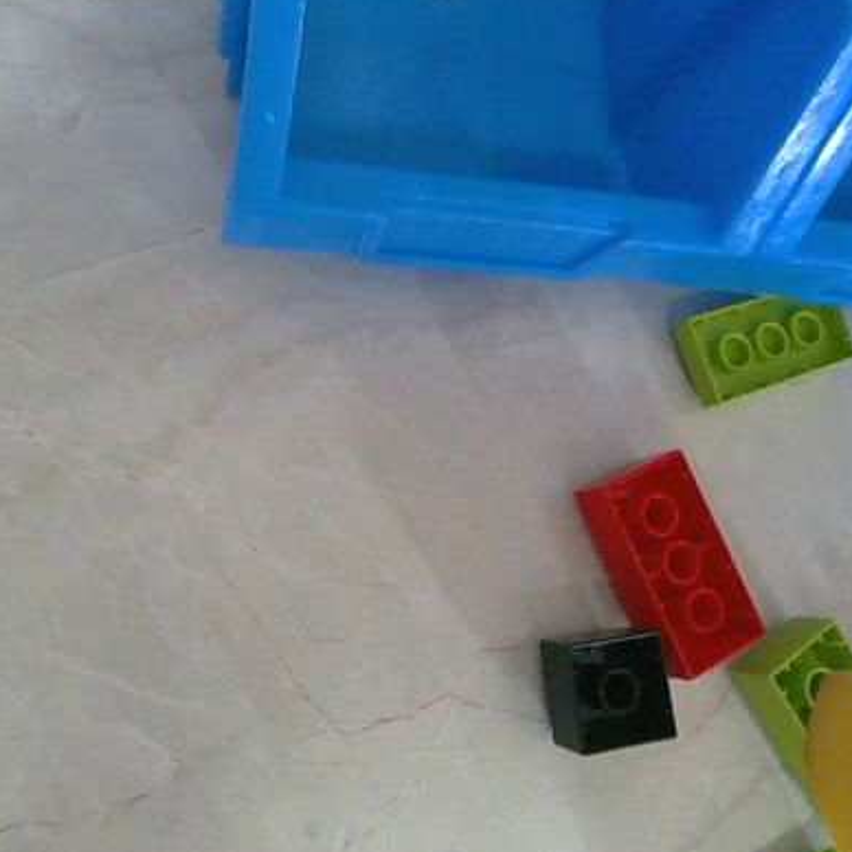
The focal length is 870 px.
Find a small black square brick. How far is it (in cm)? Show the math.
Position in the image: (607, 679)
Endpoints: (548, 700), (668, 682)
Apparent span = sqrt((668 - 548)^2 + (700 - 682)^2) = 121 px
Actual span: about 3.6 cm
Distance = focal length * actual span / apparent span = 870 * 3.6 / 121 = 25.9 cm
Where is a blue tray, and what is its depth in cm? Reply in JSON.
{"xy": [514, 69], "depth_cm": 30.7}
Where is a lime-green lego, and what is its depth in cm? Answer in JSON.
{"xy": [747, 348], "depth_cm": 30.0}
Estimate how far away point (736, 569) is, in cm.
26.8
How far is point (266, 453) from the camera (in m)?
0.26
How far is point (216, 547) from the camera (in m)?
0.25
